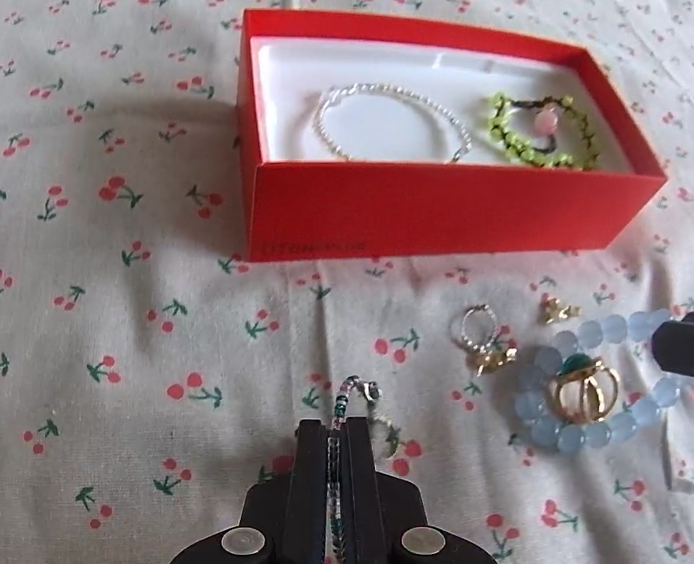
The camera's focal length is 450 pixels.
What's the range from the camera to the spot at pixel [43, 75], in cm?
23.9
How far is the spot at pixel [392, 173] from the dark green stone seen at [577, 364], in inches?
4.2
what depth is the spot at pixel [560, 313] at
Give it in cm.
22.6
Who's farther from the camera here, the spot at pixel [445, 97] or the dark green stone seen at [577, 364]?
spot at pixel [445, 97]
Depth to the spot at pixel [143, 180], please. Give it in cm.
21.4
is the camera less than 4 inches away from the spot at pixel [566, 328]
Nope.
